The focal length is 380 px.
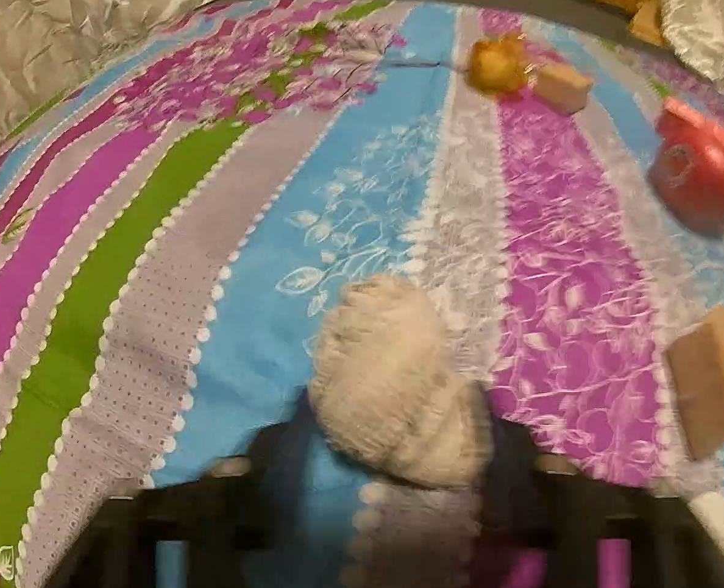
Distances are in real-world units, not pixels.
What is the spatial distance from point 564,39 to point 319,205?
601 mm

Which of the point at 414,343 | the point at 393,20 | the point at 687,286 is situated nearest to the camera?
the point at 414,343

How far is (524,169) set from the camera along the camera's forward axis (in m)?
0.202

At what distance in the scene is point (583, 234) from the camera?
0.542ft

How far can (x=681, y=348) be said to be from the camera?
4.29 inches

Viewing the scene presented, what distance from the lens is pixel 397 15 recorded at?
45.2 cm

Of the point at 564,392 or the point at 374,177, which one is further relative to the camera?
the point at 374,177

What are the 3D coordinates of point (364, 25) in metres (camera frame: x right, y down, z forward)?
(-0.004, -0.302, 0.343)

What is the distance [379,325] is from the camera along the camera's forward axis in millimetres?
90

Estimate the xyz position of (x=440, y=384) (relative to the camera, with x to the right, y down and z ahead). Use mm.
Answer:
(20, 23, 93)

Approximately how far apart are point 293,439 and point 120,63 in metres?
0.620

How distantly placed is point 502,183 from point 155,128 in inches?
10.46

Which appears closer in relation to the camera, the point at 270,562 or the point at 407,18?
the point at 270,562

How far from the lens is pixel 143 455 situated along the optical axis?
10.9 cm

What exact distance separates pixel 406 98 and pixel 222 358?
0.235 meters

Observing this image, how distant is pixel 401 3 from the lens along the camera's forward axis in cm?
52.5

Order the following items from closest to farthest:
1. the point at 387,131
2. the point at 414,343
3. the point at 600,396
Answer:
the point at 414,343, the point at 600,396, the point at 387,131

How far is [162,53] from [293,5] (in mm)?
296

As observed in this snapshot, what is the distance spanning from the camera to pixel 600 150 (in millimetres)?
229

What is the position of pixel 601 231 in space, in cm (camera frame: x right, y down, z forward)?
(12.7, -3.4, 16.8)

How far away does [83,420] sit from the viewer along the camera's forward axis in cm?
11.5

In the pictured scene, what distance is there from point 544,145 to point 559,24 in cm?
62.0

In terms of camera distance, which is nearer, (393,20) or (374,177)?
(374,177)
